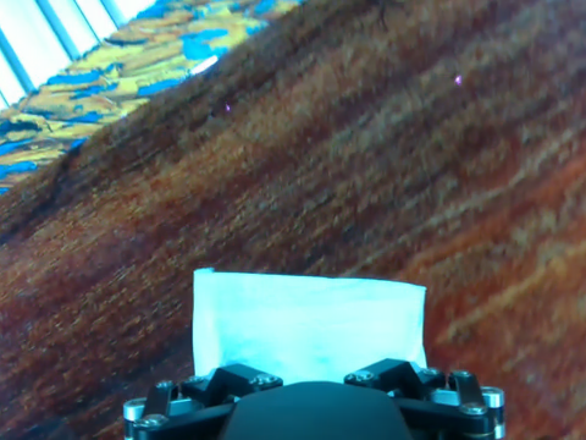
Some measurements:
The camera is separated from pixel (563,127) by 14.5 in.
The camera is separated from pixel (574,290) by 14.1 in.
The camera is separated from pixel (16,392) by 15.0 in.
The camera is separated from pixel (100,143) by 15.4 in.
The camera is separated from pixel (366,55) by 15.1 in.
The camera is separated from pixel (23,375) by 15.0 in.
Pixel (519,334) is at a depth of 14.1 in.
